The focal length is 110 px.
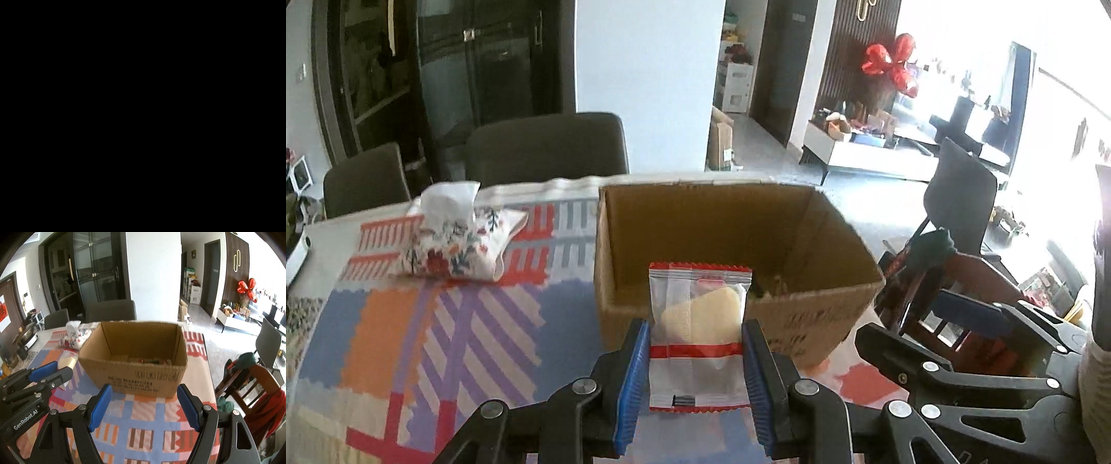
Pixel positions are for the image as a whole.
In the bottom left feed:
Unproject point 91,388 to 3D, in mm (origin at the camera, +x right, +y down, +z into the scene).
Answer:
(-170, 108, 316)

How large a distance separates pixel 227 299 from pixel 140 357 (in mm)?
2410

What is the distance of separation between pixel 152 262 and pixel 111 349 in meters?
1.131

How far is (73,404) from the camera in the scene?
0.890 feet

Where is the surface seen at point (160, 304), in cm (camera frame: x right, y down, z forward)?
(19.6, -62.2, 125.8)

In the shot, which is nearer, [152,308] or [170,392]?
[170,392]

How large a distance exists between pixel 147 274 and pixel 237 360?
1189mm

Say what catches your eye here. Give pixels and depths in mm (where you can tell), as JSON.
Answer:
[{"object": "wooden chair", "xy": [250, 389]}, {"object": "table", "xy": [143, 433], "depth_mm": 220}]

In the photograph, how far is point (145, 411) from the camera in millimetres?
263

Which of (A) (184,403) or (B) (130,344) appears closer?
(A) (184,403)

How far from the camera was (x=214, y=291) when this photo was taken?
6.447ft

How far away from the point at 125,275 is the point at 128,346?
1.111 m

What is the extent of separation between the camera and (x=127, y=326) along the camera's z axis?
11.88 inches

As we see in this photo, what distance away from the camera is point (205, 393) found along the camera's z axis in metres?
0.284

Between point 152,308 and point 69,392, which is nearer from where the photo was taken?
point 69,392

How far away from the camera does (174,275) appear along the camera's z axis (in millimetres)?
968

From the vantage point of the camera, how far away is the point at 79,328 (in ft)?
1.997

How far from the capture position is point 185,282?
3093 millimetres
